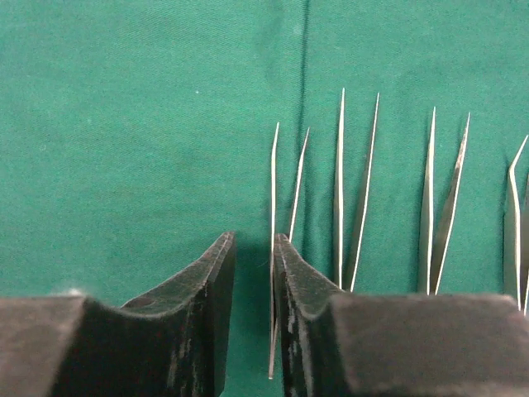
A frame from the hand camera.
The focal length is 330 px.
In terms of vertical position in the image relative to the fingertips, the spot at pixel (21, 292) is further down.
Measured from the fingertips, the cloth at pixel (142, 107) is 8.2 cm away.
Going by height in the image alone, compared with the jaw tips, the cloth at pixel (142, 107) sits higher.
